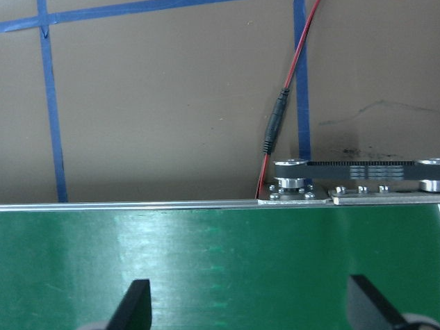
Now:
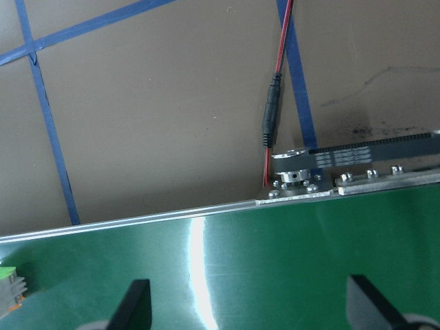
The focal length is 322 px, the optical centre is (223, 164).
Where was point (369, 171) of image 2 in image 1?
[360, 187]
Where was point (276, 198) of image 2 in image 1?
[277, 200]
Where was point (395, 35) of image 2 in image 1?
[391, 73]
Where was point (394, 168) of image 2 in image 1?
[381, 187]
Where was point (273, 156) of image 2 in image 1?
[274, 162]
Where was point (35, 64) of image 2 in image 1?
[45, 37]
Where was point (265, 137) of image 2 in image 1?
[266, 144]
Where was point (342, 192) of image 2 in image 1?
[337, 202]
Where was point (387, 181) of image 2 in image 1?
[376, 197]
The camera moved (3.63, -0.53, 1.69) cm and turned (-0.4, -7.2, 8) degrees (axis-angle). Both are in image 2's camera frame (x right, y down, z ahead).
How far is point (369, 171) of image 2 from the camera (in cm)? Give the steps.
Match in image 1: (360, 187)
Lens distortion: small
With the camera's turn undone = (360, 187) rotated by (0.4, 7.2, -8) degrees = (412, 163)
Shift in x = 412 - 369 = 43 px
Pixels from centre = 412 - 223 = 189 px
Depth = (focal length × move right - pixels from centre × move ahead) / shift = (322 × 3.63 - 189 × 1.69) / 43 = (1168.86 - 319.41) / 43 = 849.45 / 43 = 19.8 cm
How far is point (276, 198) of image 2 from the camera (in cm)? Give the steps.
Match in image 1: (277, 200)
Lens distortion: small
With the camera's turn undone = (277, 200) rotated by (0.4, 7.2, -8) degrees = (324, 188)
Shift in x = 324 - 276 = 48 px
Pixels from centre = 324 - 223 = 101 px
Depth = (focal length × move right - pixels from centre × move ahead) / shift = (322 × 3.63 - 101 × 1.69) / 48 = (1168.86 - 170.69) / 48 = 998.17 / 48 = 20.8 cm
